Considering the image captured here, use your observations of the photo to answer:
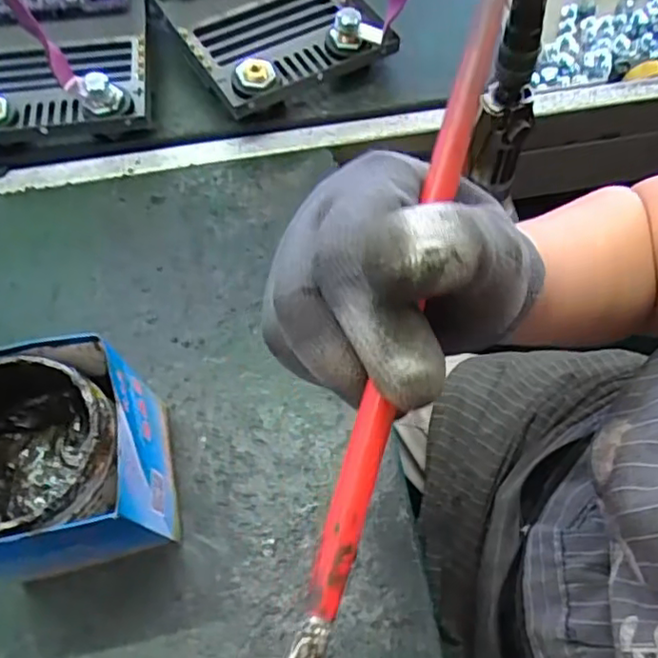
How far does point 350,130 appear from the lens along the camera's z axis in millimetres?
510

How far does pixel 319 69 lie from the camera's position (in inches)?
20.31

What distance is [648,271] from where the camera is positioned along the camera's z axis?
1.089 ft

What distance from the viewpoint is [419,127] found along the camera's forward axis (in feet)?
1.689

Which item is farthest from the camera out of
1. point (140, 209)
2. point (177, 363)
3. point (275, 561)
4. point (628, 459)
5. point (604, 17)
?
point (604, 17)

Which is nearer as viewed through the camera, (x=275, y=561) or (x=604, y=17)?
(x=275, y=561)

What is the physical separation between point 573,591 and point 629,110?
1.310ft

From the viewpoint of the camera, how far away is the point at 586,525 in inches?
14.65

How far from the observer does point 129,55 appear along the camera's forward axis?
534mm

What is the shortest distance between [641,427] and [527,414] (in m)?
0.231

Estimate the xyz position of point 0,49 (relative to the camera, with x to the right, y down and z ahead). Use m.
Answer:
(-0.256, -0.218, 0.534)

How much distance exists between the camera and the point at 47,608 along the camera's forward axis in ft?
1.163

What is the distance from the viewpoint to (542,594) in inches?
14.51

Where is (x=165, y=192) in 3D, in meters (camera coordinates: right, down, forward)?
(-0.122, -0.102, 0.494)

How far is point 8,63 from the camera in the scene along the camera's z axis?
52.7cm

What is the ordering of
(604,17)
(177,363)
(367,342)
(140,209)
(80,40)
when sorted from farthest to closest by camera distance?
(604,17), (80,40), (140,209), (177,363), (367,342)

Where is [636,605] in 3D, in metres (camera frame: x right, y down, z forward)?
(0.148, 0.133, 0.281)

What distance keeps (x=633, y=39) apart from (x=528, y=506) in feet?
1.663

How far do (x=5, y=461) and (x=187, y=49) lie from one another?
347 millimetres

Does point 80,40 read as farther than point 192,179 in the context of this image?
Yes

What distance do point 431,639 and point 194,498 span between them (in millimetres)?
160

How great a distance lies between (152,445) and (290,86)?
307 mm

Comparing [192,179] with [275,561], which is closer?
[275,561]
